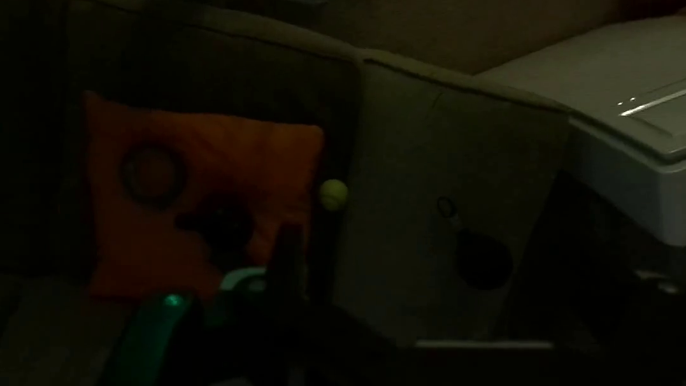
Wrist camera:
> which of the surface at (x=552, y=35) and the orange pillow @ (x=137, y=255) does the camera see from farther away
The surface at (x=552, y=35).
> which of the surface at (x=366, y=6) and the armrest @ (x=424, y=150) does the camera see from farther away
The surface at (x=366, y=6).
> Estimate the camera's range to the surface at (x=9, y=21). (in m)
About 0.813 m.
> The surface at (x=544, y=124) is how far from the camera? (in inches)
About 27.0 in.
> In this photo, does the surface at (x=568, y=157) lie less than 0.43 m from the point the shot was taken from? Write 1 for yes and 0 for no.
0
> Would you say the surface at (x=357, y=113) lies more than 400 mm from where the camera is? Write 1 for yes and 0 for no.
1
